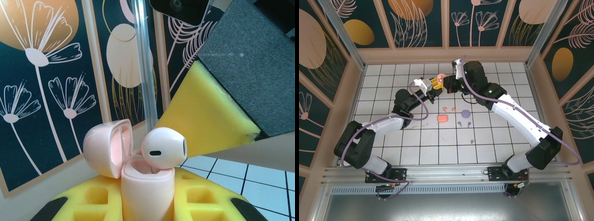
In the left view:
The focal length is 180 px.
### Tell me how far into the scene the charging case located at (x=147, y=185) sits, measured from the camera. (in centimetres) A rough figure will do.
6 centimetres

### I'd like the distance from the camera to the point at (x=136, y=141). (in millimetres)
800 millimetres

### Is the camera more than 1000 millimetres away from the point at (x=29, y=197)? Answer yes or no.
no

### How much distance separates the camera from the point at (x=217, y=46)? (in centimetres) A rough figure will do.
7 centimetres

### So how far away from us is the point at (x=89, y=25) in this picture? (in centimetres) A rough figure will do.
58 centimetres

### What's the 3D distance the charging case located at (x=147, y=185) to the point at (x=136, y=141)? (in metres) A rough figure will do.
0.75 metres

